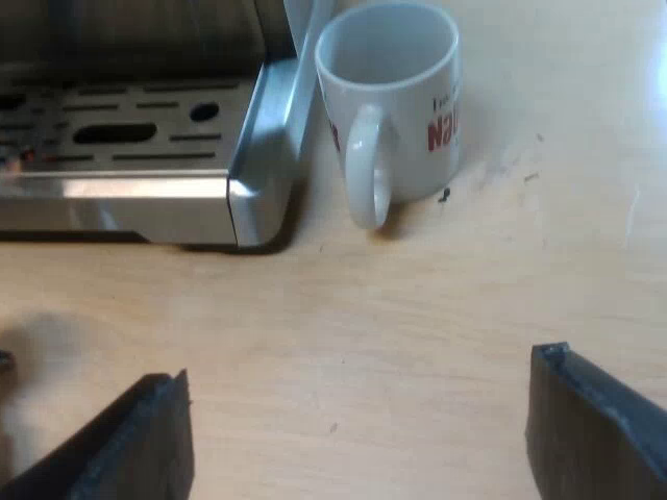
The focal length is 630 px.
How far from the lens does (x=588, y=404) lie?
0.090 meters

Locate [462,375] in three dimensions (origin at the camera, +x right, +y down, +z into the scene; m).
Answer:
(0.062, 0.060, 0.333)

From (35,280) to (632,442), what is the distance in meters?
0.414

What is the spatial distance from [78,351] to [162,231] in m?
0.086

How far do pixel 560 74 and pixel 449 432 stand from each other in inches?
11.14

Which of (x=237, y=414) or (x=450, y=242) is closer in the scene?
(x=237, y=414)

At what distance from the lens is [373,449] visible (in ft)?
1.041

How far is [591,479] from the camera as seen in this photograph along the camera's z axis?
0.296 feet

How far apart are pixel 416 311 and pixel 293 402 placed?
8.5 centimetres

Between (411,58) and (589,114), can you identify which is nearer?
(411,58)

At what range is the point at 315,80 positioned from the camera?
45.9 cm

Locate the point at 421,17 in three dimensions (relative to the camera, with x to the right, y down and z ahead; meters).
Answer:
(0.046, -0.144, 0.377)

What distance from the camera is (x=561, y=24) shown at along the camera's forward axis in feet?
1.628

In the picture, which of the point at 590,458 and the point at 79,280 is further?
the point at 79,280

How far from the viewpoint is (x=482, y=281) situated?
1.202 ft

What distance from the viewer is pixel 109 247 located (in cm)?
42.6

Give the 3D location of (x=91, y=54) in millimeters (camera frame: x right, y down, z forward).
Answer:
(-178, -146, 453)

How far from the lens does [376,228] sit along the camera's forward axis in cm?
40.2

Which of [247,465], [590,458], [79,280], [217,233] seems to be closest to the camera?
[590,458]

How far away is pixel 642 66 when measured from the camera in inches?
17.86

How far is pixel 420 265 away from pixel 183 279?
0.486 ft

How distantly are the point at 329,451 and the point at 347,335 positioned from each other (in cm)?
6.6

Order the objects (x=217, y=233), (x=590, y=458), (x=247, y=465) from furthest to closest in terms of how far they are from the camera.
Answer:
(x=217, y=233)
(x=247, y=465)
(x=590, y=458)
